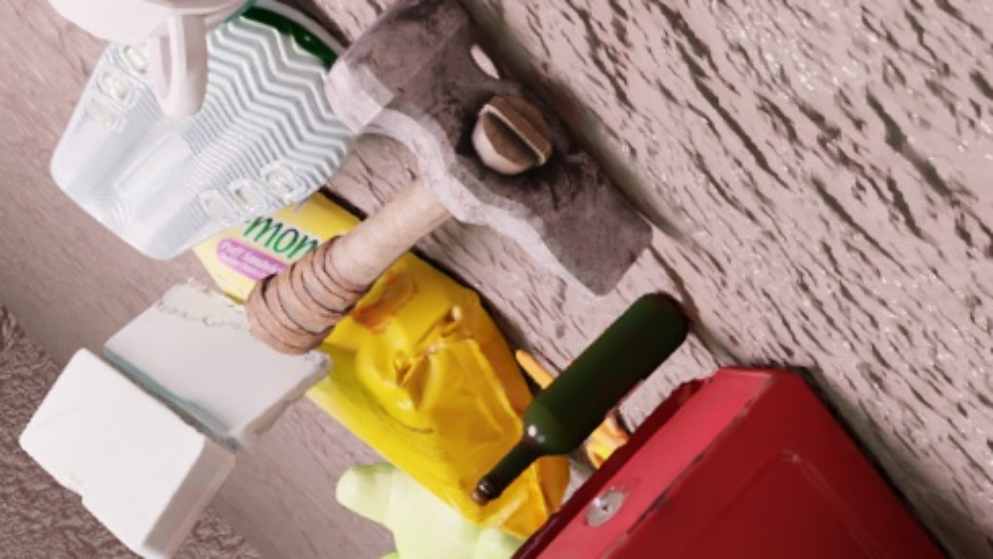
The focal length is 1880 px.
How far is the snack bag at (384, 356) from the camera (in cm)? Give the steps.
Edge pixels: (222, 235), (560, 506)
Real span ≈ 23.2 cm
Span in pixels = √((560 - 222)² + (506 - 235)²) = 433 px
Depth = focal length × real span / span in pixels = 1880 × 23.2 / 433 = 100.7 cm
